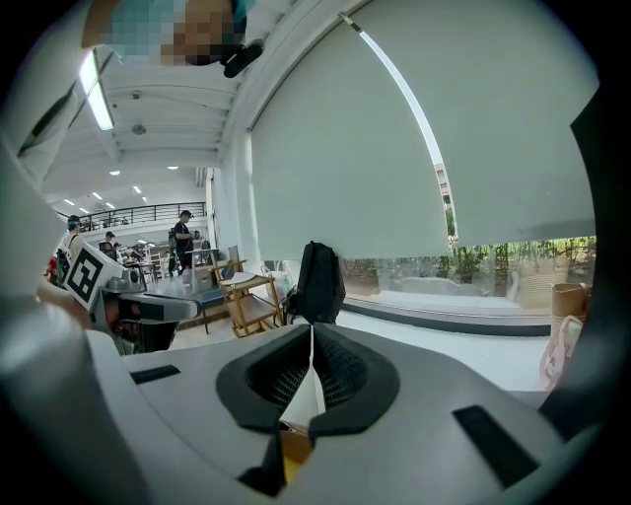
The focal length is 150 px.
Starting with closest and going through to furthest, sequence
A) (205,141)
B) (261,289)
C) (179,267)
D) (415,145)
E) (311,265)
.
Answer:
(415,145)
(311,265)
(261,289)
(205,141)
(179,267)

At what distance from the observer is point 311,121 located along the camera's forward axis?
83.9cm

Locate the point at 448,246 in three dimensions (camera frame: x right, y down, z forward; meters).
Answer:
(0.504, -0.014, 0.460)

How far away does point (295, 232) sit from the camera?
3.692 ft

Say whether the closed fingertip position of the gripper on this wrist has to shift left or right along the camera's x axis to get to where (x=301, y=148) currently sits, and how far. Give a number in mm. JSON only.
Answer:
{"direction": "left", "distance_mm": 100}

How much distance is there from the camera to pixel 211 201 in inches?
230.25

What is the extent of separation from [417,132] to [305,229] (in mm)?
838

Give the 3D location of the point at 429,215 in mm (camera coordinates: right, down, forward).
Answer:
(441, -133, 492)

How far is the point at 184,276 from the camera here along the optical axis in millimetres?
2098

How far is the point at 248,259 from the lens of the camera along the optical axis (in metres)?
1.654

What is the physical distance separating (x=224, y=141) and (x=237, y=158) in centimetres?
80.0

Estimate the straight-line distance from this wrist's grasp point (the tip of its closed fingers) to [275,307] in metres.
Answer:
0.968

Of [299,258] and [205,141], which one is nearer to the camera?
[299,258]

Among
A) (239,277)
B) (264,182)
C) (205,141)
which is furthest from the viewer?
(205,141)

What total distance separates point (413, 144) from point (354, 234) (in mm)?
496

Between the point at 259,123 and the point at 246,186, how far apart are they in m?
0.786

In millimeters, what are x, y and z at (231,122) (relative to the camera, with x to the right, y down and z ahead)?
(-1179, -1766, 1526)

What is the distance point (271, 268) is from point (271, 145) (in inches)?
50.53

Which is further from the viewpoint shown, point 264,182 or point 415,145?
point 264,182

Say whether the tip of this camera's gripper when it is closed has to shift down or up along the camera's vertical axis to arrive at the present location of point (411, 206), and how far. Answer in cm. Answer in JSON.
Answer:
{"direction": "up", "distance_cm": 22.9}

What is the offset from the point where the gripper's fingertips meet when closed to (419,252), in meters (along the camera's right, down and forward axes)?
(0.437, -0.043, 0.441)

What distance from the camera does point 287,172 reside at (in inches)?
43.31

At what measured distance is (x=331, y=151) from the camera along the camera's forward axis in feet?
2.528

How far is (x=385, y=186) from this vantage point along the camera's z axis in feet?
1.965

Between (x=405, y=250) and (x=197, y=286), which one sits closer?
(x=405, y=250)

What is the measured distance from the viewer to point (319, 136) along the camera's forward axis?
809 millimetres

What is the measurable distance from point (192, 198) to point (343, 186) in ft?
26.750
